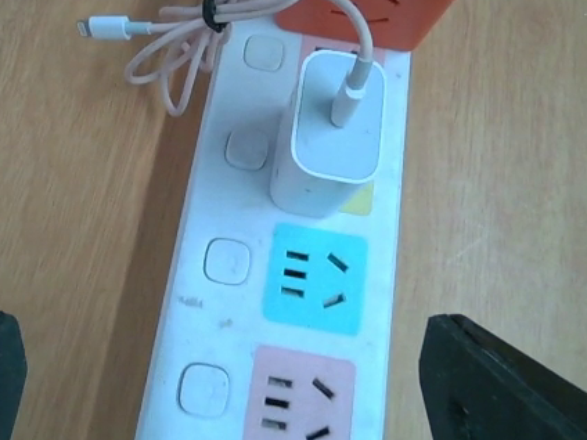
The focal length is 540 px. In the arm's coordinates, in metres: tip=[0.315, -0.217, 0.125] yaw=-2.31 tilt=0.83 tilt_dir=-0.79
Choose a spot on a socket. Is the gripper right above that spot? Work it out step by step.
Socket: at (231, 378)
Going straight down, the gripper lands at: (208, 353)
Gap right in the picture ≈ 0.007 m
Gap up in the picture ≈ -0.007 m
Picture right, in the arm's axes = (cos(yaw), sin(yaw)) = (cos(-2.31), sin(-2.31)) = (-0.674, -0.739)
Picture up, in the arm's axes = (-sin(yaw), cos(yaw)) = (0.739, -0.674)
Move = gap right × picture right + gap up × picture up = 0.007 × (-0.674, -0.739) + (-0.007) × (0.739, -0.674) = (-0.010, 0.000) m
Target = tip + move = (0.315, -0.217) + (-0.010, 0.000) = (0.305, -0.217) m
Distance to move = √((-0.010)² + 0.000²) = 0.010 m
Lined up (within 0.02 m)? 0.010 < 0.02, so yes
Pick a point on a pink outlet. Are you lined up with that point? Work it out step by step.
Pink outlet: at (301, 408)
Going straight down, the gripper lands at: (208, 353)
Gap right in the picture ≈ 0.030 m
Gap up in the picture ≈ -0.016 m
Picture right, in the arm's axes = (cos(yaw), sin(yaw)) = (cos(-2.31), sin(-2.31)) = (-0.674, -0.739)
Picture up, in the arm's axes = (-sin(yaw), cos(yaw)) = (0.739, -0.674)
Move = gap right × picture right + gap up × picture up = 0.030 × (-0.674, -0.739) + (-0.016) × (0.739, -0.674) = (-0.032, -0.011) m
Target = tip + move = (0.315, -0.217) + (-0.032, -0.011) = (0.283, -0.228) m
Distance to move = √((-0.032)² + (-0.011)²) = 0.034 m
Lined up (within 0.02 m)? 0.034 ≥ 0.02, so no
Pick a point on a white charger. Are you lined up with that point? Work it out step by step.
White charger: at (328, 150)
Going straight down, the gripper lands at: (208, 353)
Gap right in the picture ≈ 0.032 m
Gap up in the picture ≈ 0.056 m
Picture right, in the arm's axes = (cos(yaw), sin(yaw)) = (cos(-2.31), sin(-2.31)) = (-0.674, -0.739)
Picture up, in the arm's axes = (-sin(yaw), cos(yaw)) = (0.739, -0.674)
Move = gap right × picture right + gap up × picture up = 0.032 × (-0.674, -0.739) + 0.056 × (0.739, -0.674) = (0.020, -0.061) m
Target = tip + move = (0.315, -0.217) + (0.020, -0.061) = (0.335, -0.278) m
Distance to move = √(0.020² + (-0.061)²) = 0.064 m
Lined up (within 0.02 m)? 0.064 ≥ 0.02, so no
